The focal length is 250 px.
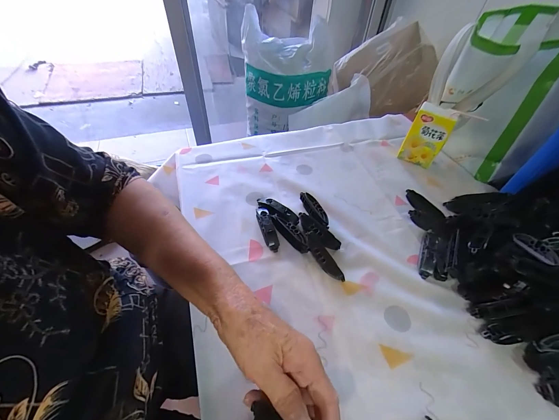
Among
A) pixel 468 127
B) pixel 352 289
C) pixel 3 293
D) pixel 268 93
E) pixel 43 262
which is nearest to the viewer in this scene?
pixel 3 293

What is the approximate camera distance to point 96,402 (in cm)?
24.8

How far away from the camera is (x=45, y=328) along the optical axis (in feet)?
0.690

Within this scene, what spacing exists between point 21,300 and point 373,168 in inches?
20.15

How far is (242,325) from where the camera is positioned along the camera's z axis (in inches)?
8.13

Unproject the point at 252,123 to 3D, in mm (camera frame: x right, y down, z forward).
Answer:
(-110, -361, 1049)

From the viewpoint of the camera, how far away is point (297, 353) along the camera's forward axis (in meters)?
0.205

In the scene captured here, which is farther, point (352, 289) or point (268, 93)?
point (268, 93)

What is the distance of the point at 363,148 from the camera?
0.539 meters

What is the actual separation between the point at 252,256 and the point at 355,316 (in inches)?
6.14

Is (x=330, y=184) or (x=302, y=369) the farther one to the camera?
(x=330, y=184)

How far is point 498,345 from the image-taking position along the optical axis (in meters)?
0.298

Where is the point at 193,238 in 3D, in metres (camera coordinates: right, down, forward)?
(-0.092, 0.031, 0.272)

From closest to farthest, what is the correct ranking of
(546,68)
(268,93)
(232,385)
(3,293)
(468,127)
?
(3,293)
(232,385)
(546,68)
(468,127)
(268,93)

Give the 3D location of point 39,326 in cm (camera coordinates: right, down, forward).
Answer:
(-19.7, 9.5, 20.6)

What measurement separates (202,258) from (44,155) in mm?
163

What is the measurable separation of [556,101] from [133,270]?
0.718m

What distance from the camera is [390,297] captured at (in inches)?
13.03

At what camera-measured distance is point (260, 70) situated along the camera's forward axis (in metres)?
0.908

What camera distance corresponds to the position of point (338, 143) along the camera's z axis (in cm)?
54.7

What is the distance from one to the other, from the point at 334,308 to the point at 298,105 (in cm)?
84.3

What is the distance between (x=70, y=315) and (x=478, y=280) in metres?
0.458

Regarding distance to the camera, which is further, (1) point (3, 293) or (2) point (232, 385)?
(2) point (232, 385)
